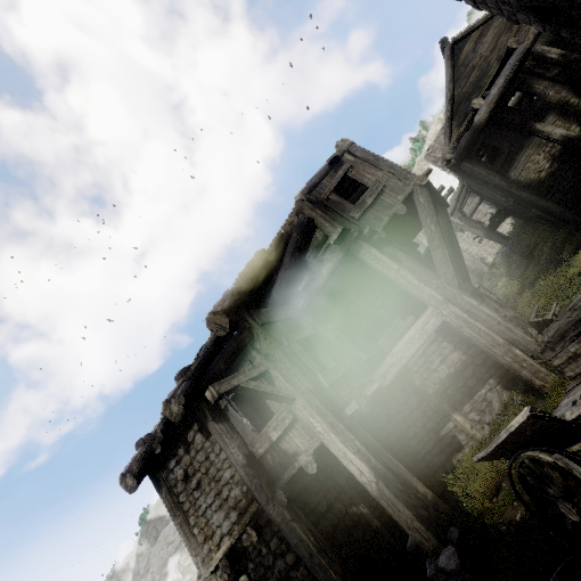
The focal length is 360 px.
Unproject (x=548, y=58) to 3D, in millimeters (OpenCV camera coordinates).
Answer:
(9506, -8580, 13492)

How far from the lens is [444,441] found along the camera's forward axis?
10.5m

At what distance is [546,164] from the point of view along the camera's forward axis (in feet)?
51.2

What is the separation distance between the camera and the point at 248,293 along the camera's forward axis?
9.30 m

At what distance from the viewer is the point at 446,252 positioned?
1042 cm

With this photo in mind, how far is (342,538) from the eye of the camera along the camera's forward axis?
299 inches

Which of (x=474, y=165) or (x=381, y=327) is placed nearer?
(x=381, y=327)

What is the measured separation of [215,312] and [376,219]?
6315 mm

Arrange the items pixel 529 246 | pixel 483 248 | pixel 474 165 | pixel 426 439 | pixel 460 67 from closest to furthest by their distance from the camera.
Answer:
pixel 426 439 → pixel 474 165 → pixel 460 67 → pixel 529 246 → pixel 483 248

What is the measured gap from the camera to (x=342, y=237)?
9114 millimetres

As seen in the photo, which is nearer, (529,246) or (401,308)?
(401,308)

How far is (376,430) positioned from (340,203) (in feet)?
23.5

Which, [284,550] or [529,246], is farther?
[529,246]

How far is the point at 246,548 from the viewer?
7858 mm

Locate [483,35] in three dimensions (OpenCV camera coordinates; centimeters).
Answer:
(863, -1143, 1620)

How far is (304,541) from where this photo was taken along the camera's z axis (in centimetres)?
706

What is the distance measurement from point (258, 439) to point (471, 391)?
19.6ft

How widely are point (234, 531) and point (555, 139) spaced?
59.1ft

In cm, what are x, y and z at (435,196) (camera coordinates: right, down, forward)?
(482, -315, 1222)

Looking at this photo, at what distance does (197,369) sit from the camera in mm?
8440

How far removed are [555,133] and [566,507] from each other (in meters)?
16.3

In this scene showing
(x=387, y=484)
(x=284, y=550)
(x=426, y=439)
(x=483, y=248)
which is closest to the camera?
(x=387, y=484)

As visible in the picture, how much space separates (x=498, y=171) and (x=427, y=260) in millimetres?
6747
